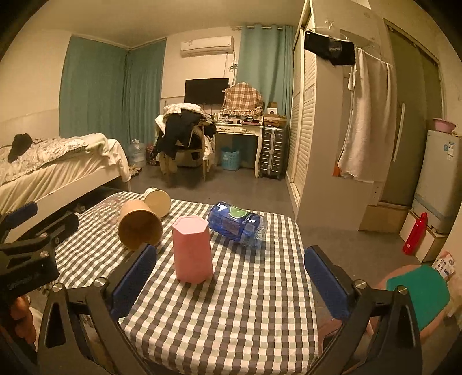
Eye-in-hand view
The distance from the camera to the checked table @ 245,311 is 0.207 m.
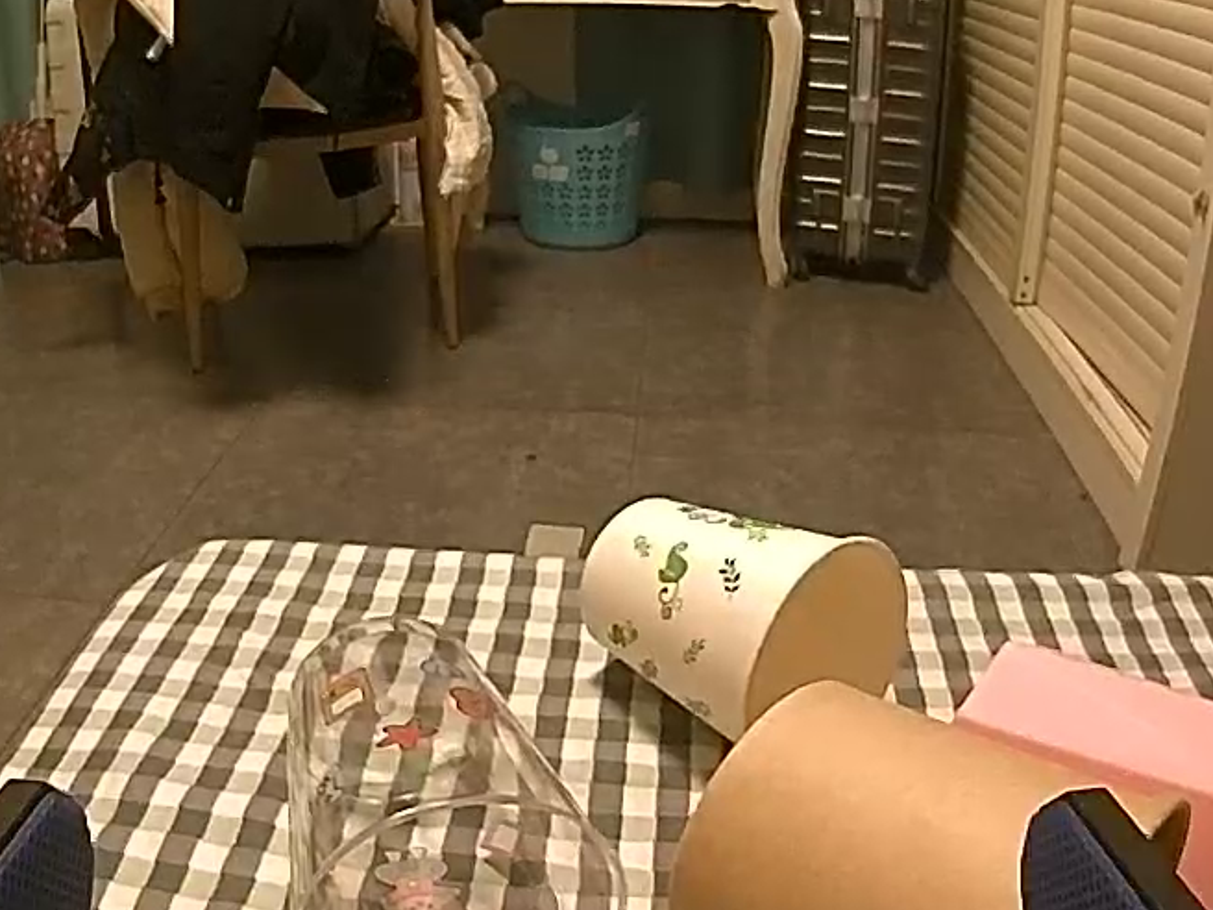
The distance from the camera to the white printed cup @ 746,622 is 0.290 m.
